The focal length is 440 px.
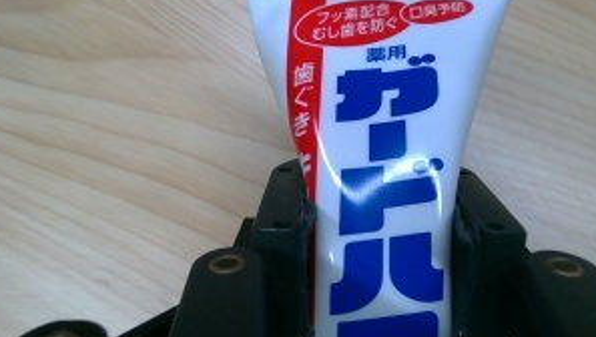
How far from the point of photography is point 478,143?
0.136 m

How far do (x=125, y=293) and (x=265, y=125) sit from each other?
0.068 meters

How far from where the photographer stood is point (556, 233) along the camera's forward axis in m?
0.127

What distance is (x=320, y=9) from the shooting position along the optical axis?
86 mm

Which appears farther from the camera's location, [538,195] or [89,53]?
[89,53]

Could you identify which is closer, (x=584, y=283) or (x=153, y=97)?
(x=584, y=283)

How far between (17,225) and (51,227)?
11 mm

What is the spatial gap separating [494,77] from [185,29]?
0.354 feet

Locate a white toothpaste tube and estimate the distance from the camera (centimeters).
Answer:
[382,99], 8.3 centimeters

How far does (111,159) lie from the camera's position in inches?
5.85

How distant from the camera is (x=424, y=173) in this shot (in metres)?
0.082

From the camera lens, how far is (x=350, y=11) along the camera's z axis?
0.085 meters

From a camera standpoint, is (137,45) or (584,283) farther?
(137,45)

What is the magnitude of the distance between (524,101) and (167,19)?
0.414 ft

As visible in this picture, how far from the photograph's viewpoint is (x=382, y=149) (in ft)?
0.271

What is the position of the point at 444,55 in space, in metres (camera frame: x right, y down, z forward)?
(0.028, -0.022, 0.081)

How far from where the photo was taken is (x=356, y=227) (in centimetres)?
8.3

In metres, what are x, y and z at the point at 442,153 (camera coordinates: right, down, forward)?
(0.028, -0.003, 0.081)
